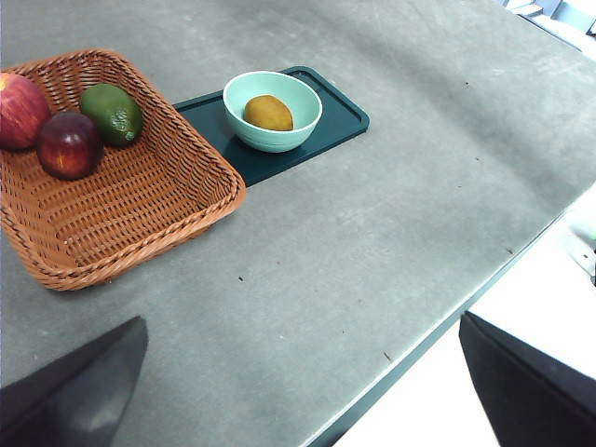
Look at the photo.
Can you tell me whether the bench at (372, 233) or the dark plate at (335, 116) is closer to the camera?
bench
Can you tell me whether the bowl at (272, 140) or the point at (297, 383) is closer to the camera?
point at (297, 383)
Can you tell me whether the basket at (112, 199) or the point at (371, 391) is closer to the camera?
point at (371, 391)
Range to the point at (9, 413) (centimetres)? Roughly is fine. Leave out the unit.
8
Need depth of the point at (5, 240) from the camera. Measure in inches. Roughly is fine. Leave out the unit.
16
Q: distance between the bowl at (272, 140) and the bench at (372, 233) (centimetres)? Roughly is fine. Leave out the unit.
16
